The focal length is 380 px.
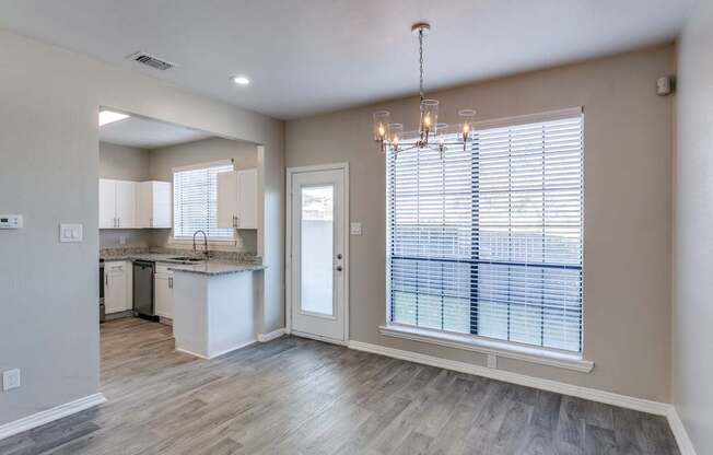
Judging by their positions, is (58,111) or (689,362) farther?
(58,111)

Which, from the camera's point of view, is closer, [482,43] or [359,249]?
[482,43]

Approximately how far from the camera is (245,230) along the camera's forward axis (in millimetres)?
5496

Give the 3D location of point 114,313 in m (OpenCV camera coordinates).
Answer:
(-3.59, 1.27, 5.68)

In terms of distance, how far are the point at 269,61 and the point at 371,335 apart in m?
2.92

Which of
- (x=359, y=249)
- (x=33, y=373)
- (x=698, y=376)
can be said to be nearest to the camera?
(x=698, y=376)

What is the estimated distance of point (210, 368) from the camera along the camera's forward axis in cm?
377

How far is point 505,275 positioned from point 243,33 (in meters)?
2.92

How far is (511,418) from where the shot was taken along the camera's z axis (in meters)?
2.81

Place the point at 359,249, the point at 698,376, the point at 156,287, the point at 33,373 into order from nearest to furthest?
the point at 698,376 → the point at 33,373 → the point at 359,249 → the point at 156,287

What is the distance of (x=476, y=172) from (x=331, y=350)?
2460 millimetres

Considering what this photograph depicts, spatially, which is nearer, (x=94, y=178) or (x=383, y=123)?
(x=383, y=123)

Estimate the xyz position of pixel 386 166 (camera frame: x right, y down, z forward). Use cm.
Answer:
(33, -66, 414)

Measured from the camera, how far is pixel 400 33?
2.66 meters

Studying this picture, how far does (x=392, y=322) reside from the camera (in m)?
4.18

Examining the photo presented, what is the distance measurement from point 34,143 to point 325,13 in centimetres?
223

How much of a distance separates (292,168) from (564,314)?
337 centimetres

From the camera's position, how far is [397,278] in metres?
4.15

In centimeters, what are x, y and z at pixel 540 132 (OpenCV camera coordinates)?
(160, -82, 332)

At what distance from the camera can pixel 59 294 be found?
112 inches

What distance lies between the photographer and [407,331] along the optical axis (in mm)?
3992

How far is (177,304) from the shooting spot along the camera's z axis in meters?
4.30

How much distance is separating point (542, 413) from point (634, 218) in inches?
64.5
